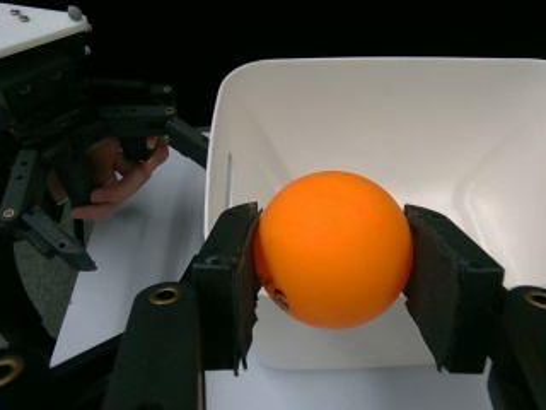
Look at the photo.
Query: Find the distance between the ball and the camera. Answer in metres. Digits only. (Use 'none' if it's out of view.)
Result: 0.078
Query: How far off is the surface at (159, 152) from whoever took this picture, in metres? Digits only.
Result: 0.292
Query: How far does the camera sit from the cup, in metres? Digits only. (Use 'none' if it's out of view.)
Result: none
